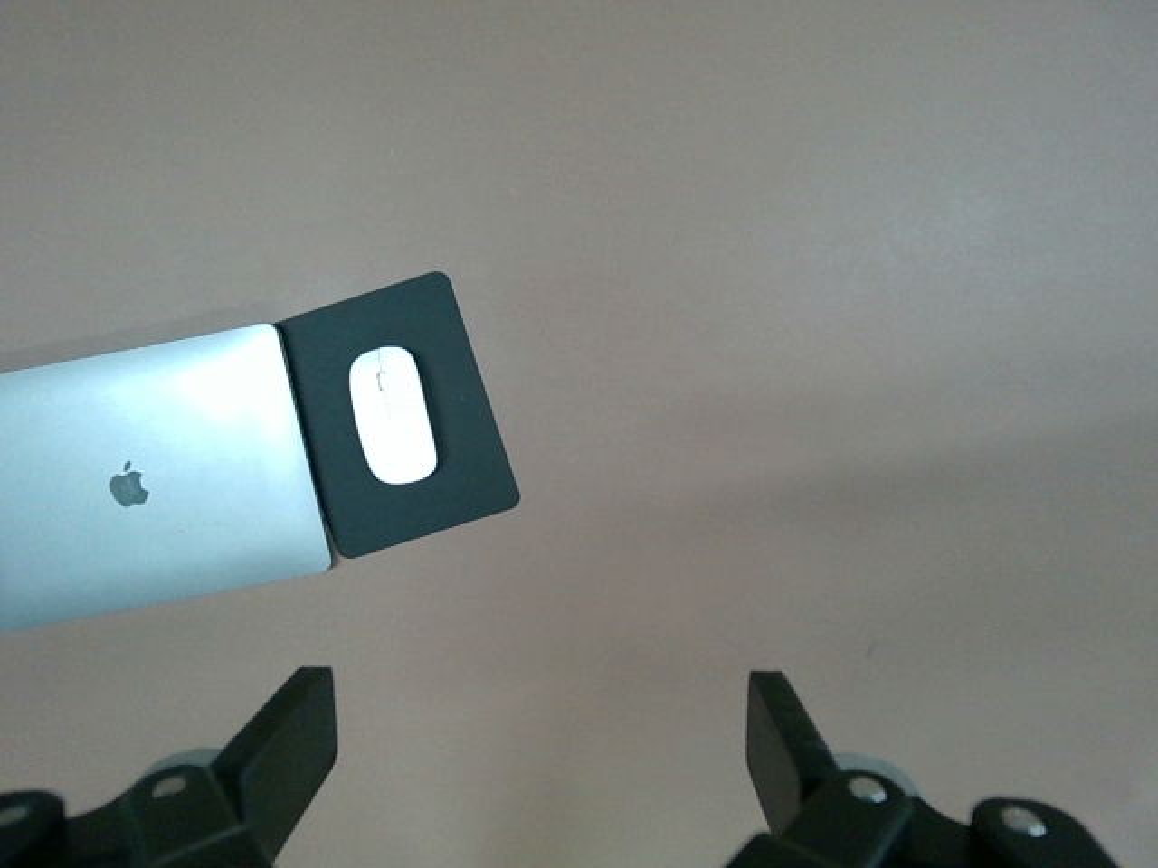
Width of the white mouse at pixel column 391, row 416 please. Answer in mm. 58 millimeters.
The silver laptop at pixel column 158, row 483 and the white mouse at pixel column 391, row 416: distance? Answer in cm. 20.1 centimeters.
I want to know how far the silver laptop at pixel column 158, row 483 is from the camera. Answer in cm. 57.3 centimeters.
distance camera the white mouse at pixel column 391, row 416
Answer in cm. 57.2 centimeters.
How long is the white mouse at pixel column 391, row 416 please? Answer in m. 0.112 meters.
